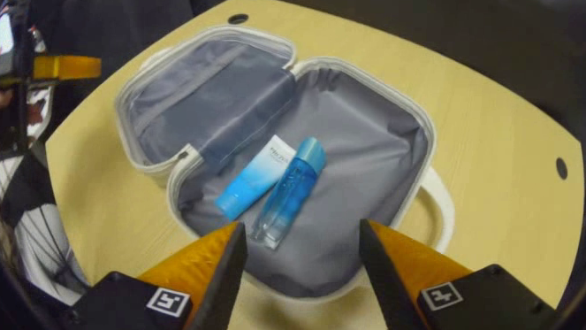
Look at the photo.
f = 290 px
The wooden table @ column 494, row 123: more than 59 centimeters from the lens or not?
Answer: no
From this vantage point, how far off is the point at column 109, row 26?
Answer: approximately 57.4 centimeters
Depth reading at the point at column 470, row 257?
Answer: approximately 29.4 centimeters
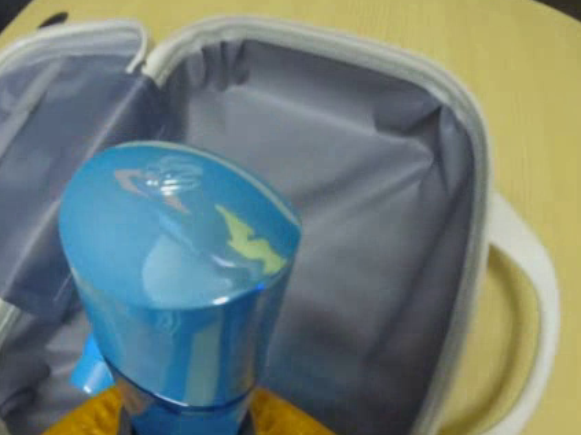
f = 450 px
The point at column 495, row 13: more than 22 centimeters from the lens or not?
Answer: yes
From this vantage point, how far off is the blue bottle @ column 179, row 301?
Answer: approximately 5.9 centimeters
Depth reading at the point at column 475, row 397?
Answer: approximately 25.6 centimeters
